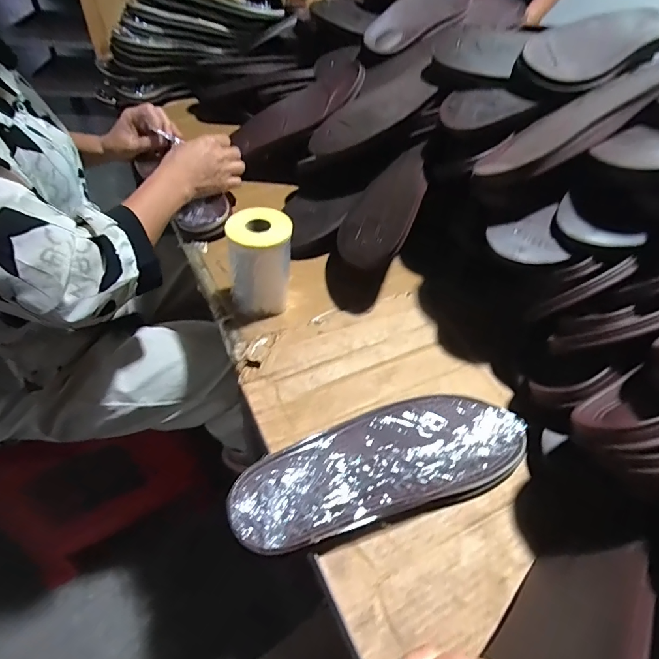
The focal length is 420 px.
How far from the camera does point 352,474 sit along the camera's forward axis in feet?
1.154

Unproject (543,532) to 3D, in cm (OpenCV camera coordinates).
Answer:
(18.6, 17.6, 36.5)

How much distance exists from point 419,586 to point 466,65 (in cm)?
58.9

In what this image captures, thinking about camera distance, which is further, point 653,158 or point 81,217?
point 81,217

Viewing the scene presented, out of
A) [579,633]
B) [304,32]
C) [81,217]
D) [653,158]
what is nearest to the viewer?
[579,633]

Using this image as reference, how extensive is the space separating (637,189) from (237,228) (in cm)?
38.1

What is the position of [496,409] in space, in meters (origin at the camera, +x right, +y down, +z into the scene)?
(0.163, 0.078, 0.411)

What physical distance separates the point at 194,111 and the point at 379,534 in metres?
0.933

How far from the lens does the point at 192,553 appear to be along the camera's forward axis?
102.8 centimetres

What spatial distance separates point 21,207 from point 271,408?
1.006 feet

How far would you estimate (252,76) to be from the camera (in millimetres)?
902

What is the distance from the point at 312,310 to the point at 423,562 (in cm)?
28.3

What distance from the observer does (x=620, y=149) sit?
0.407 meters

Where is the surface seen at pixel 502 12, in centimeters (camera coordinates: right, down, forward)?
(30.3, -55.4, 73.5)

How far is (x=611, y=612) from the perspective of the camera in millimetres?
254

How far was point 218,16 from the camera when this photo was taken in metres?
0.820

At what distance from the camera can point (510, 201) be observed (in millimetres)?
425

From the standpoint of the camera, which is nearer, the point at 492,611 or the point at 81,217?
the point at 492,611

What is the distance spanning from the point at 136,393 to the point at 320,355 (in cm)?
30.9

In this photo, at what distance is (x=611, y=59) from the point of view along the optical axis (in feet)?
1.657

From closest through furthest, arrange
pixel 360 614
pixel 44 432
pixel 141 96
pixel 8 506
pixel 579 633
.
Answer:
pixel 579 633 < pixel 360 614 < pixel 44 432 < pixel 141 96 < pixel 8 506

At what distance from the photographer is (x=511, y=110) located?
0.478 m

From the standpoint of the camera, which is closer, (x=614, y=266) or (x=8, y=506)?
(x=614, y=266)
